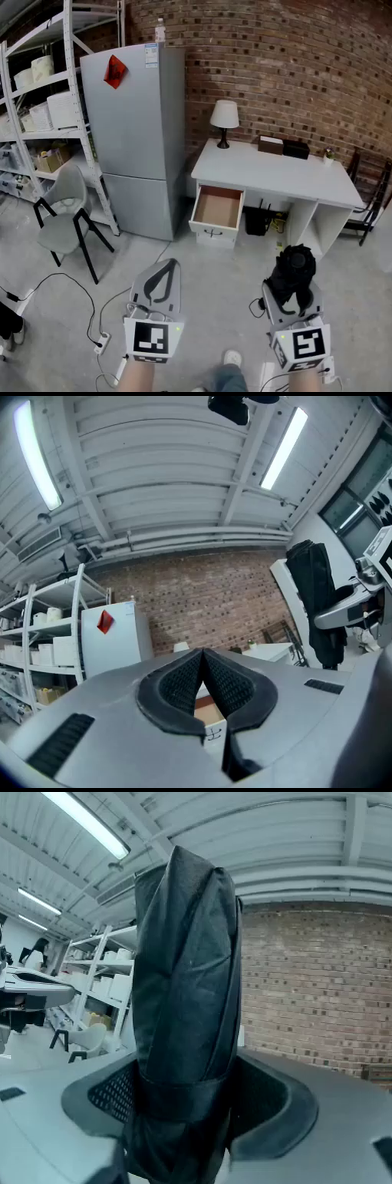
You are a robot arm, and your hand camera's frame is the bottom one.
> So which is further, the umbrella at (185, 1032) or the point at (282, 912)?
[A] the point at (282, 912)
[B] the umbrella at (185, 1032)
[A] the point at (282, 912)
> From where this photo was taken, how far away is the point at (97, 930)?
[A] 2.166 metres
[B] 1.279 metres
[A] 2.166 metres
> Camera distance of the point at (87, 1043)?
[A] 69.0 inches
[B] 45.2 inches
[B] 45.2 inches
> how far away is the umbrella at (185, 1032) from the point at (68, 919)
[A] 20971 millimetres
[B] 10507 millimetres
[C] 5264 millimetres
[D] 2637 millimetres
[C] 5264 millimetres
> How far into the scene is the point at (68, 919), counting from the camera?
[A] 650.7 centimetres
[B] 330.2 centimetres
[B] 330.2 centimetres
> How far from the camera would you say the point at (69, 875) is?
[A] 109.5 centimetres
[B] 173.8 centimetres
[B] 173.8 centimetres
